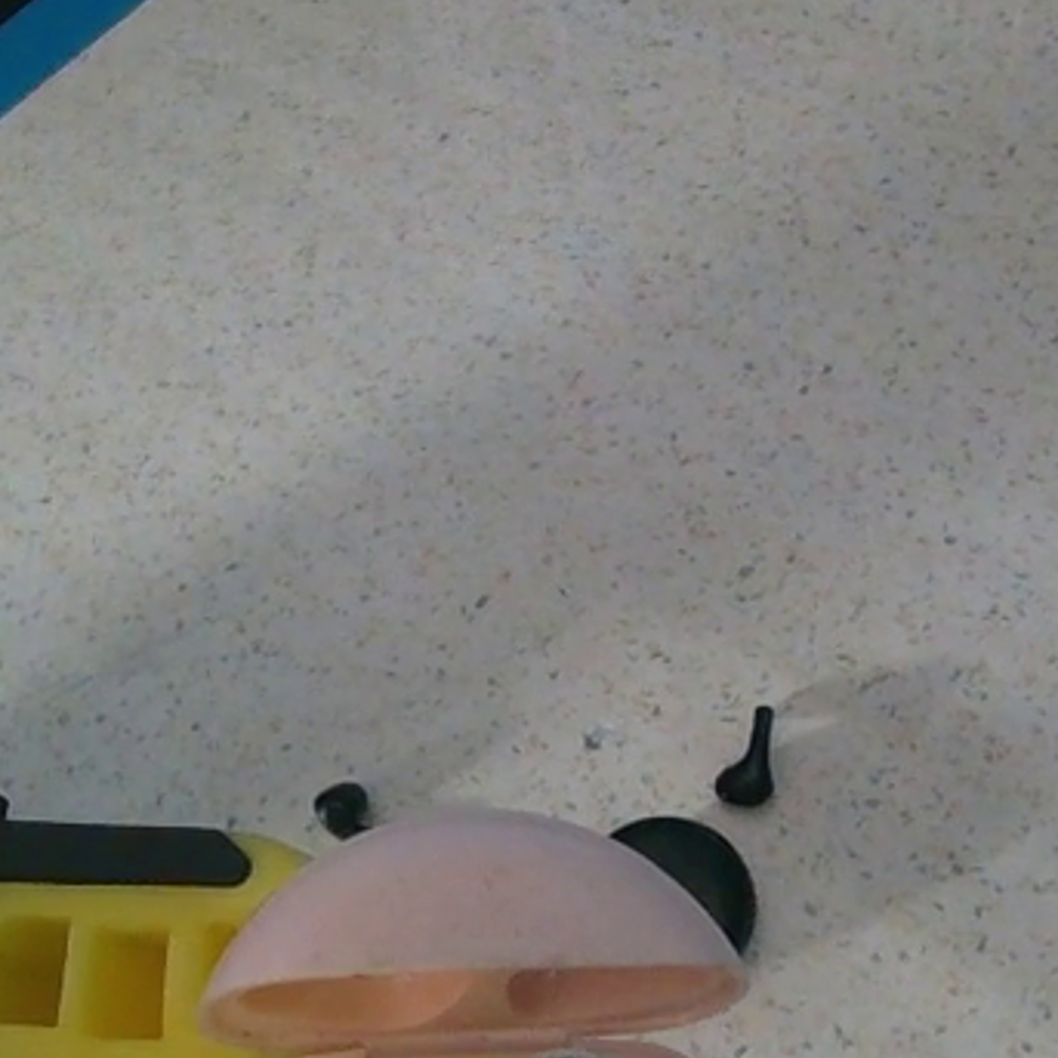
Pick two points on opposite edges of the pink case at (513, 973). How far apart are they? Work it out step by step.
True size ≈ 4.4 cm
Edges: (206, 1005), (731, 952)
Size in the image = sqrt((731 - 206)^2 + (1005 - 952)^2) = 528 px
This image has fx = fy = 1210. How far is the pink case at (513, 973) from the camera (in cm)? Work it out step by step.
Depth = focal length * true size / size in the image = 1210 * 4.4 / 528 = 10.1 cm
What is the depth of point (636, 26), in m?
0.518
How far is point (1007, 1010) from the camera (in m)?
0.305
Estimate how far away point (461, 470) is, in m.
0.423
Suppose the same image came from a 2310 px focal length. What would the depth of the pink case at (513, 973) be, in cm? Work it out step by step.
Depth = focal length * true size / size in the image = 2310 * 4.4 / 528 = 19.2 cm
